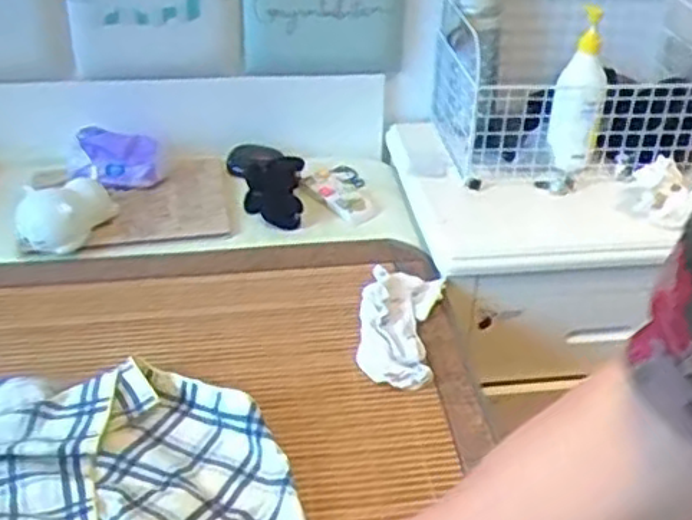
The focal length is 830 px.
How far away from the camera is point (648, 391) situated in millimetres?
373

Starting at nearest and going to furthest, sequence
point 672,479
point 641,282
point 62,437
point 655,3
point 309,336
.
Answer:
1. point 672,479
2. point 62,437
3. point 309,336
4. point 641,282
5. point 655,3

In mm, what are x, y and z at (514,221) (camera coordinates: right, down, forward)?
(230, -52, 1128)

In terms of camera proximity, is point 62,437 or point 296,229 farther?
point 296,229

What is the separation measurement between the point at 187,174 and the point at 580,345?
0.641m

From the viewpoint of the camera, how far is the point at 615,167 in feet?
3.945

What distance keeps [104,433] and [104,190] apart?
1.576ft

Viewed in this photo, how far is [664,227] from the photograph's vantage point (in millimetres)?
1138

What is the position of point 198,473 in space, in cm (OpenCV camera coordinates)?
(-14.4, 20.8, 80.7)

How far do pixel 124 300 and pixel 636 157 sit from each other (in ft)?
2.433

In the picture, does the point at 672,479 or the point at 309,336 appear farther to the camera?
the point at 309,336

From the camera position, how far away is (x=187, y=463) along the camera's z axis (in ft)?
2.677

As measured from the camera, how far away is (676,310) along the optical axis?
0.328 meters

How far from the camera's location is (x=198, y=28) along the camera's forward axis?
1317mm

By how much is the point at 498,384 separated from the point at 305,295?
319mm

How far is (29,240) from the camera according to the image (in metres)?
1.105

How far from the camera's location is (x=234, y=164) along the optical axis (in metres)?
1.319

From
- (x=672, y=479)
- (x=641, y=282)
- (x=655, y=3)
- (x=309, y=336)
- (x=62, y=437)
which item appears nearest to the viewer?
(x=672, y=479)

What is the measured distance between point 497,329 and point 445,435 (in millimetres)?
288

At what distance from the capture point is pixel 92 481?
76.9cm

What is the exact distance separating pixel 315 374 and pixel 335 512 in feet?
0.639

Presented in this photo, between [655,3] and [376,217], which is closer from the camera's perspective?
[376,217]

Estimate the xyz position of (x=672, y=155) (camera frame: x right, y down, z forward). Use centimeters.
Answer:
(47.1, -15.0, 119.4)
